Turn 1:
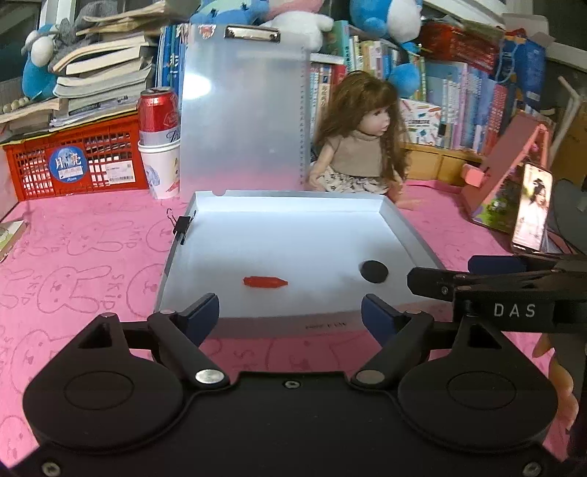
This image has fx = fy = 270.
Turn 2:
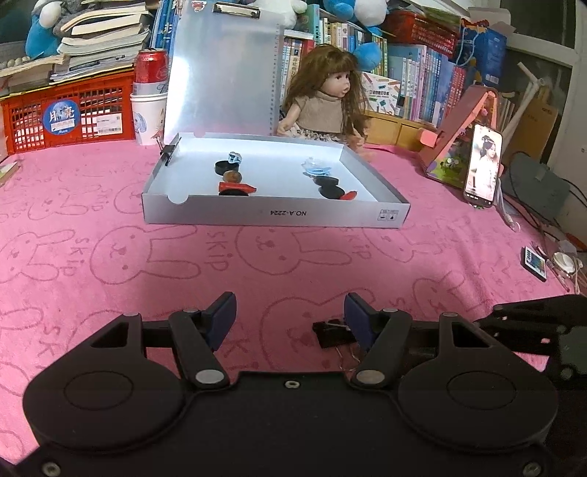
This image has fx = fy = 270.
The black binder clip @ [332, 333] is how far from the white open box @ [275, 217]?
Somewhere around 14.0 centimetres.
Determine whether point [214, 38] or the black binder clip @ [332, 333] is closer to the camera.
the black binder clip @ [332, 333]
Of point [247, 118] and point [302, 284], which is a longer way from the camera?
The farther one is point [247, 118].
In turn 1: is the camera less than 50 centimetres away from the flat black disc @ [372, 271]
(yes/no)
yes
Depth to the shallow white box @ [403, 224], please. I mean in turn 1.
36.9 centimetres from the camera.
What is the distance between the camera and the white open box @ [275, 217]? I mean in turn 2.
About 27.6 centimetres.
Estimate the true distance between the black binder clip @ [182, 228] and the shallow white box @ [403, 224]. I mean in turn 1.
About 29.5 centimetres apart.
